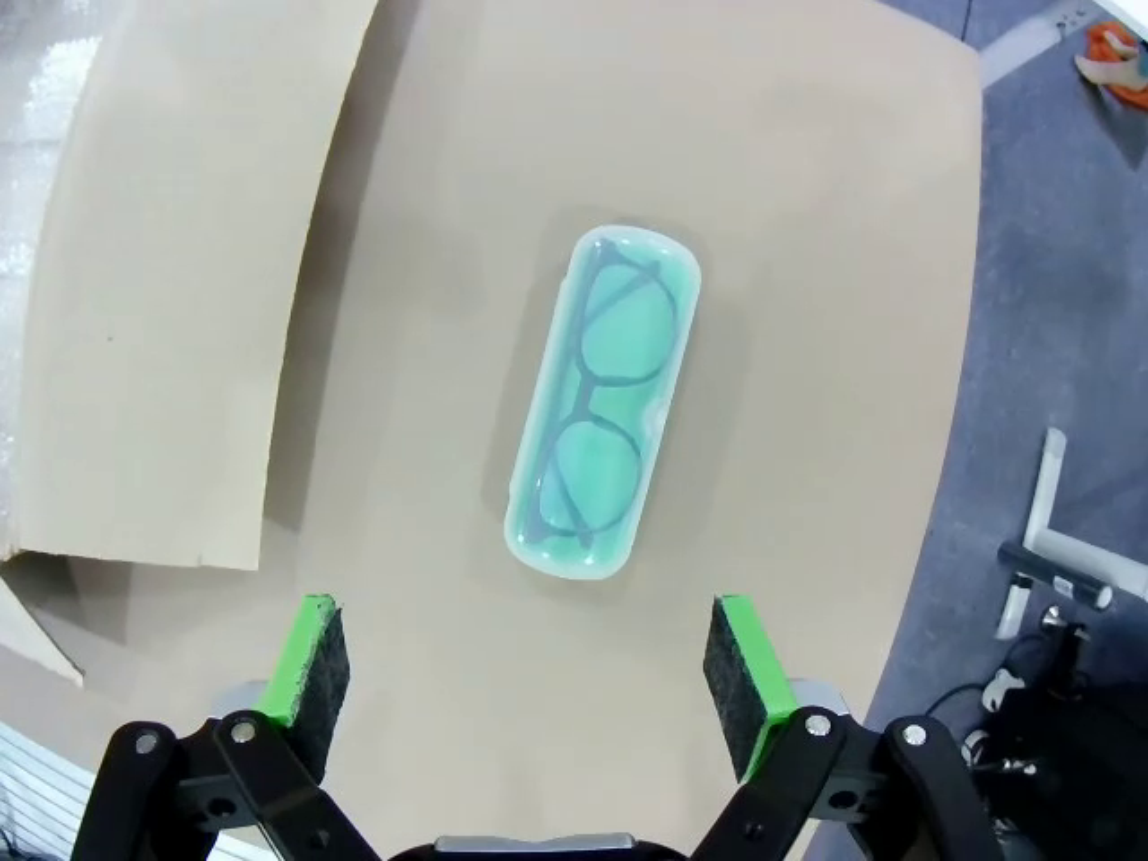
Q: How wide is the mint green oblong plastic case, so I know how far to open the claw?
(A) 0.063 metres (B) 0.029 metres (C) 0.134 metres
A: (A) 0.063 metres
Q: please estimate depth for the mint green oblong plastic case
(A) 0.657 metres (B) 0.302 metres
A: (B) 0.302 metres
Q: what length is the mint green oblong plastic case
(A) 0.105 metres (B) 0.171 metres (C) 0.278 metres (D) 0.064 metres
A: (B) 0.171 metres
